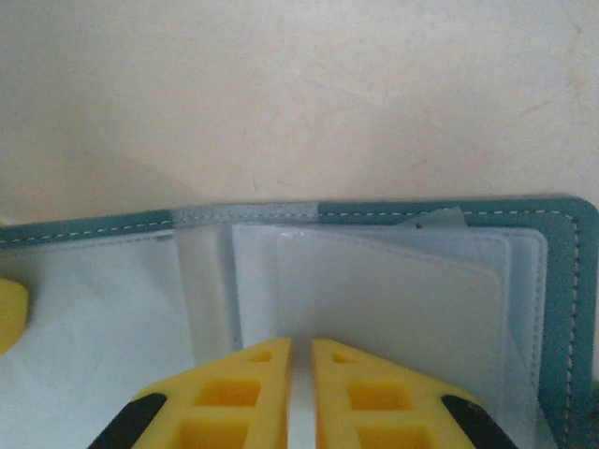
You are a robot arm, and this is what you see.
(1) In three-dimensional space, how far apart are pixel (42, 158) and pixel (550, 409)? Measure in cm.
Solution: around 15.8cm
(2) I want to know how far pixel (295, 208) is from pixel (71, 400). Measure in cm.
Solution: around 10.9cm
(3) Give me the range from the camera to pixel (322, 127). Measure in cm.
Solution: around 8.9cm
